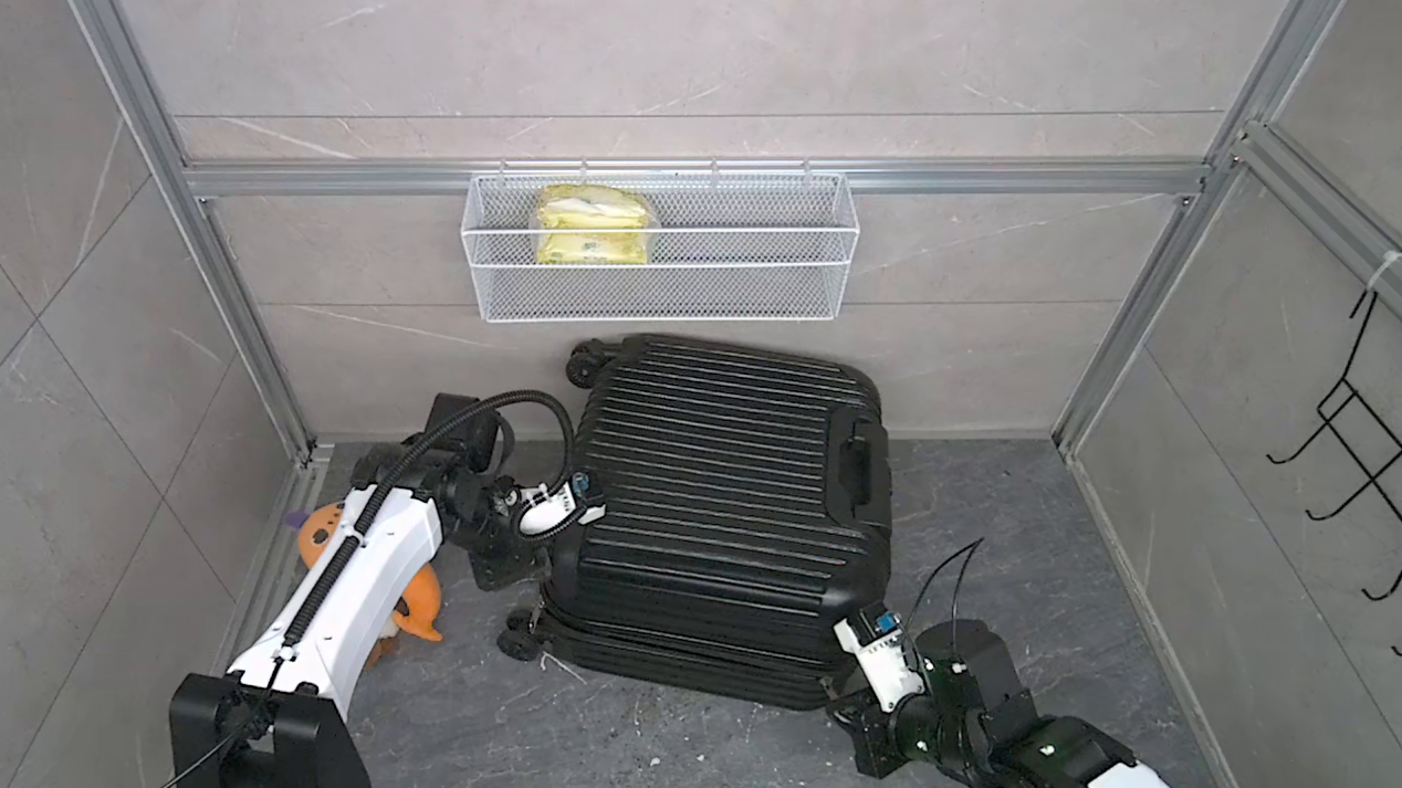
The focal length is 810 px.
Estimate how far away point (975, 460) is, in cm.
121.3
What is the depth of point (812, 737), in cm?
93.1
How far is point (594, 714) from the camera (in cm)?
95.0
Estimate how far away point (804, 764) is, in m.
0.913
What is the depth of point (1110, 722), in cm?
94.0
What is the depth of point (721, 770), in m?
0.907
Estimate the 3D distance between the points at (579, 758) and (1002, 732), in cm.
47.0
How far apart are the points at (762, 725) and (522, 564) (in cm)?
36.8
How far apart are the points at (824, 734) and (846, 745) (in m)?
0.027
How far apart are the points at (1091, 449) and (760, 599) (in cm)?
74.9
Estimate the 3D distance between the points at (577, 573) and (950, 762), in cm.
38.0
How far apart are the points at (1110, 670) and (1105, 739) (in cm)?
46.6
